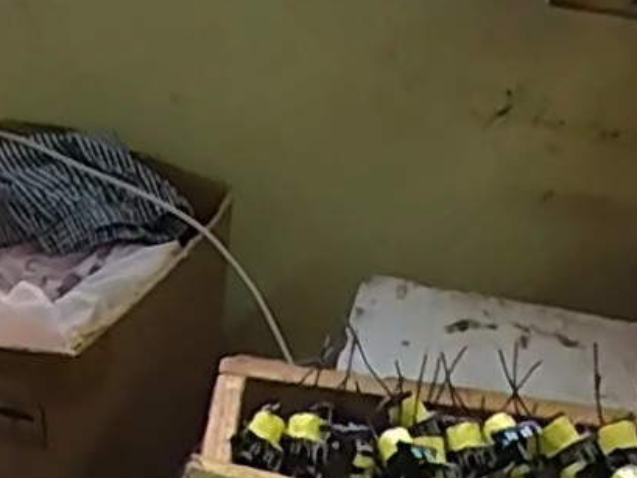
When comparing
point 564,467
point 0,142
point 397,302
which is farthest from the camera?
point 0,142

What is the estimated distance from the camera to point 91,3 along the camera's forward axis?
2.460 ft

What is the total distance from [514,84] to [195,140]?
1.451 feet

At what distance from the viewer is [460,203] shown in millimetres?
748

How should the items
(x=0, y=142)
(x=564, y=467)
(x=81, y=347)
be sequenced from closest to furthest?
(x=564, y=467) → (x=81, y=347) → (x=0, y=142)

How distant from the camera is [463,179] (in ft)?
2.413

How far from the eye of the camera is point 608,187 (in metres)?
0.715

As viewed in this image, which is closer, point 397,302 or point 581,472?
point 581,472

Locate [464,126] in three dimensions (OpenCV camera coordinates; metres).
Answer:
(0.101, -0.078, 0.705)

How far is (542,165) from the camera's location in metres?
0.718

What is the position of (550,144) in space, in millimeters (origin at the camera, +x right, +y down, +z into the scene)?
(159, -65, 708)

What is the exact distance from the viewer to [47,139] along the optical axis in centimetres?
73.4

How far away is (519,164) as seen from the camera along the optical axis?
72.0cm

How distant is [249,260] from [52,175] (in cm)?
17.7

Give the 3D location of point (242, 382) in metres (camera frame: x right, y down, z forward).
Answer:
(-0.041, 0.076, 0.520)

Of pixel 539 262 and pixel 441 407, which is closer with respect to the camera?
pixel 441 407

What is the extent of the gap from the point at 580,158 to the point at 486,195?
69mm

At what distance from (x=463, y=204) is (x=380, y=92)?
10.8cm

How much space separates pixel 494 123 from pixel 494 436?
0.286 m

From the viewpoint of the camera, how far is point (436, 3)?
65.2 centimetres

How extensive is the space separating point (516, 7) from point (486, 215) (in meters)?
0.164

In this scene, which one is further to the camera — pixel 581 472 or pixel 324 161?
pixel 324 161

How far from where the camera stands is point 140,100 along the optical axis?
964 millimetres
